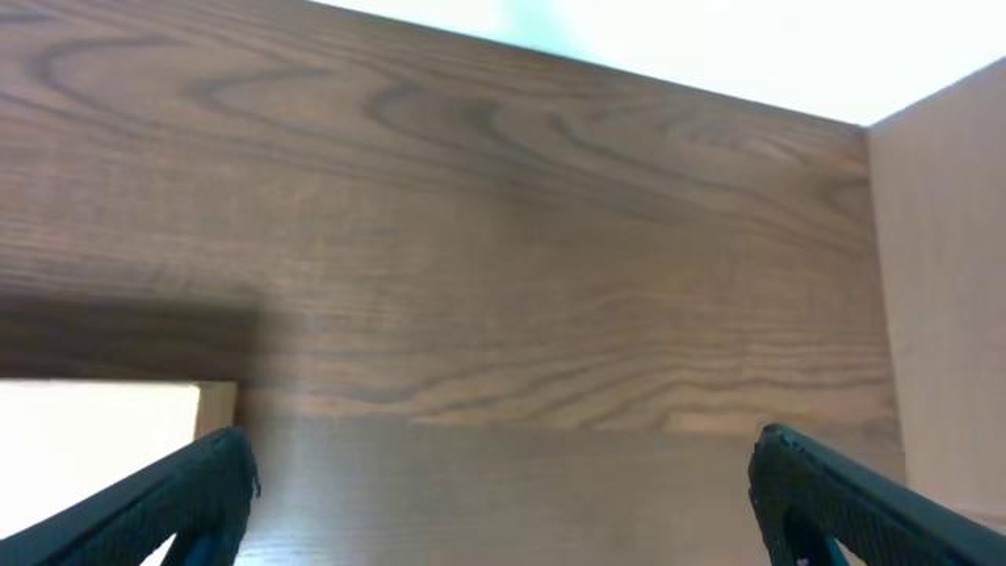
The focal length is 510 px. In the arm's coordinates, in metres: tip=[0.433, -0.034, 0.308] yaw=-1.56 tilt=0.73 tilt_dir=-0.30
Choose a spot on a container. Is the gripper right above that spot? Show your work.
Container: pixel (95, 423)
Where the gripper would land: (390, 427)
Offset right in the picture ≈ -0.156 m
Offset up in the picture ≈ 0.002 m
Picture right, in the arm's axes = (cos(yaw), sin(yaw)) = (cos(-1.56), sin(-1.56)) = (0.011, -1.000)
Picture up, in the arm's axes = (-sin(yaw), cos(yaw)) = (1.000, 0.011)
Move = offset right · picture right + offset up · picture up = -0.156 · (0.011, -1.000) + 0.002 · (1.000, 0.011) = (0.000, 0.156) m
Target = tip + move = (0.433, -0.034) + (0.000, 0.156) = (0.433, 0.122) m
Distance to move = √(0.000² + 0.156²) = 0.156 m
Lined up (within 0.02 m)? 0.156 ≥ 0.02, so no
